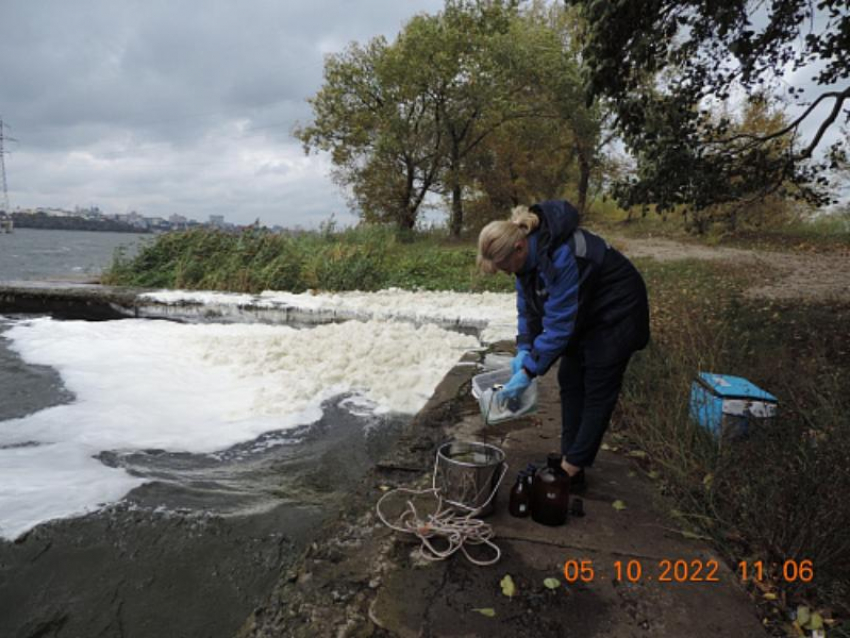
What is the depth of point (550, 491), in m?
2.32
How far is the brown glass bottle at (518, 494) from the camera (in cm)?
240.6
